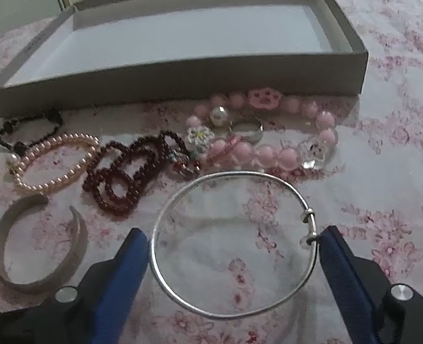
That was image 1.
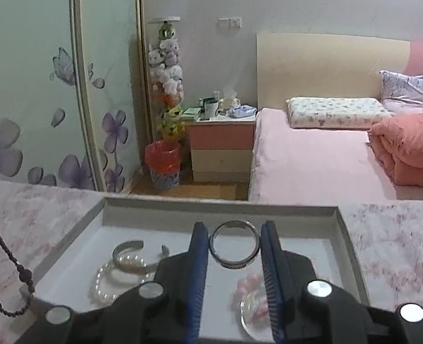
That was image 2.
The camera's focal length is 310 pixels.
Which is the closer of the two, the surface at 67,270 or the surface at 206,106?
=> the surface at 67,270
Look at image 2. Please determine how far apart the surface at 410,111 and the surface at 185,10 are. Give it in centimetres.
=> 176.4 cm
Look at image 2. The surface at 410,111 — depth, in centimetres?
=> 171.7 cm
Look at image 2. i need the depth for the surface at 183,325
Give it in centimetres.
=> 7.0 cm
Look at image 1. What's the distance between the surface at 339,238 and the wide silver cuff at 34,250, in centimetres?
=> 15.8 cm
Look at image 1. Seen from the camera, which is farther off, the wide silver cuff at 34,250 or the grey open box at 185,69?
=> the grey open box
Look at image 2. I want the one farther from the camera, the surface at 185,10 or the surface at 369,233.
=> the surface at 185,10
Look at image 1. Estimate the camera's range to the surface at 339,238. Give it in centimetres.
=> 10.3 cm
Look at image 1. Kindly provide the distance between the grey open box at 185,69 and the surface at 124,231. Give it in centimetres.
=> 10.9 cm
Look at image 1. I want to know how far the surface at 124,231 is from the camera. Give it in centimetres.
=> 15.6 cm
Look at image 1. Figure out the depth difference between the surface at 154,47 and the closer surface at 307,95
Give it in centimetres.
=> 7.8 cm
